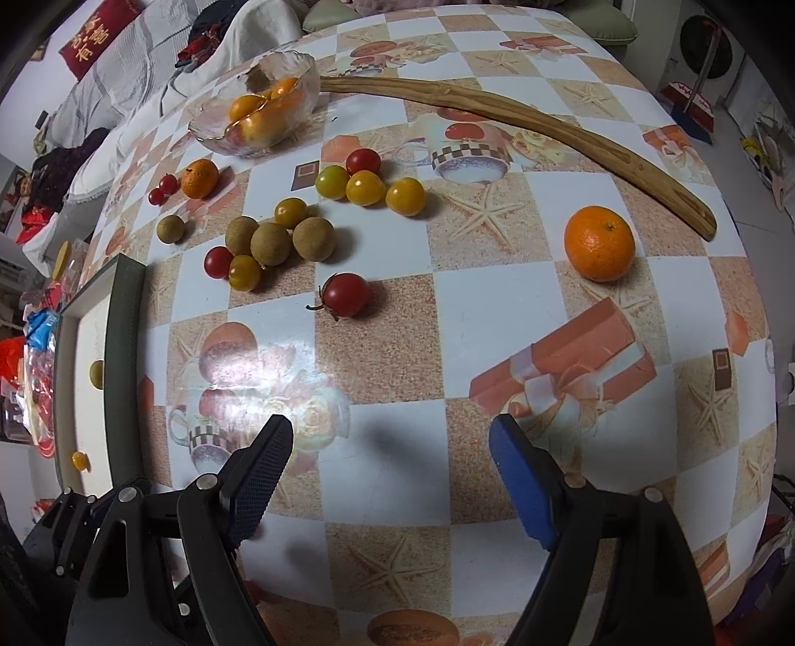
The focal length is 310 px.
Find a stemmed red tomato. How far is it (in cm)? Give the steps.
Pixel: (344, 294)
Edges: (322, 285), (361, 310)
Span in the image = √((361 − 322)² + (310 − 285)²) = 46 px
Actual span ≈ 2.2 cm
Depth = focal length × actual span ÷ span in the image = 310 × 2.2 ÷ 46 = 14.8 cm
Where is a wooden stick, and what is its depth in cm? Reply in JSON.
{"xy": [547, 127], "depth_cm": 14.8}
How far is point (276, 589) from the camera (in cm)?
13.4
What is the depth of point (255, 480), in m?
0.078
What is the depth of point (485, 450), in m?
0.130
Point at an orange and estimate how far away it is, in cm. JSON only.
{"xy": [600, 242], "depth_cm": 10.9}
